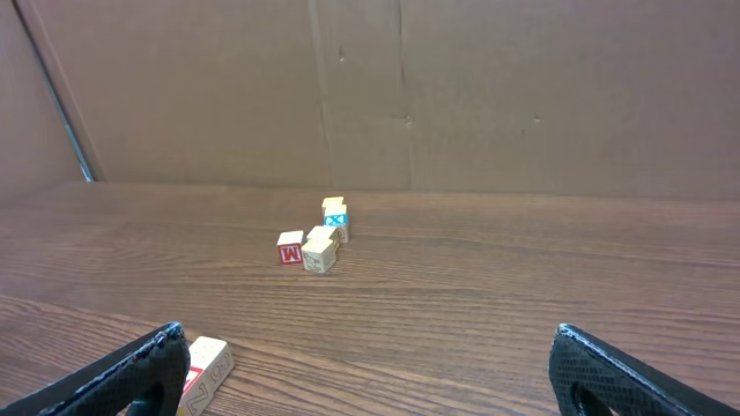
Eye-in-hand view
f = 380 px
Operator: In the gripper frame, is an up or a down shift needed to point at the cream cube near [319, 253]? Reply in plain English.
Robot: It's down.
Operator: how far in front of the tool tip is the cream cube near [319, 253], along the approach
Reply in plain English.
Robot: About 30.6cm, forward only.
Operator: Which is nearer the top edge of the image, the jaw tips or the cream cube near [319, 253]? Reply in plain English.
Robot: The cream cube near [319, 253] is nearer the top of the image than the jaw tips.
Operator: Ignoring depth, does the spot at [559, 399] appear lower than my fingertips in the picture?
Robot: Yes.
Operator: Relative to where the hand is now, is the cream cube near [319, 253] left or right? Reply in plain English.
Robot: Confirmed: left.
